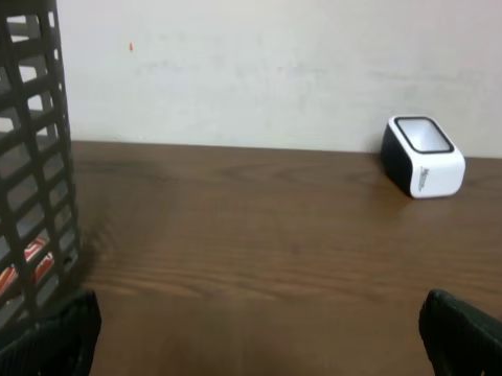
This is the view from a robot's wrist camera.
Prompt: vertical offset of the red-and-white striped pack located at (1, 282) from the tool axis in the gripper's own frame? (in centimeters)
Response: down: 6.8

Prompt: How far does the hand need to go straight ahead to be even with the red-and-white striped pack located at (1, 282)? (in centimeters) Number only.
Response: 8.5

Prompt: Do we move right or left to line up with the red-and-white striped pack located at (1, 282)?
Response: left

